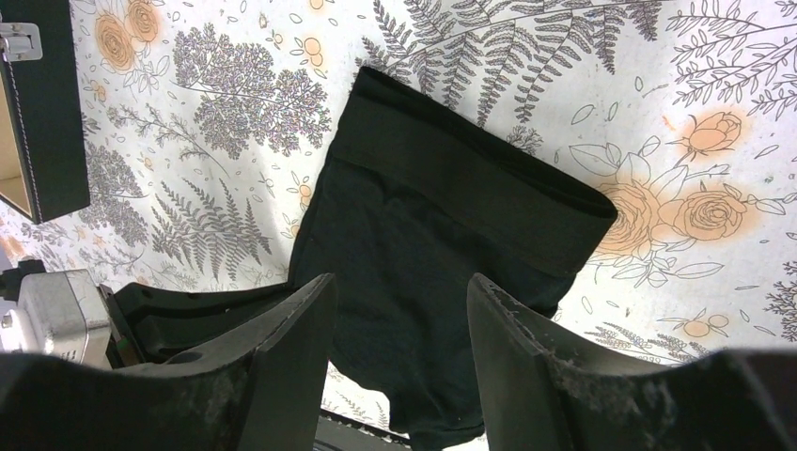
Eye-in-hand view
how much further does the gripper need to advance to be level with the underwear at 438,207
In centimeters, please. Estimated 8.5 cm.
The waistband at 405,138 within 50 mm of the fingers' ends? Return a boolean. False
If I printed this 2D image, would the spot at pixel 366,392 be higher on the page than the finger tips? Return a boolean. False.
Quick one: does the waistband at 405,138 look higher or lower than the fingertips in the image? The waistband at 405,138 is higher in the image.
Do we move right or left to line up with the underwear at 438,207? Going by the photo, right.
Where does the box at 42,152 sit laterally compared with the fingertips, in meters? That's 0.305 m left.
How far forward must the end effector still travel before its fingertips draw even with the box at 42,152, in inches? Still 7.4 in.
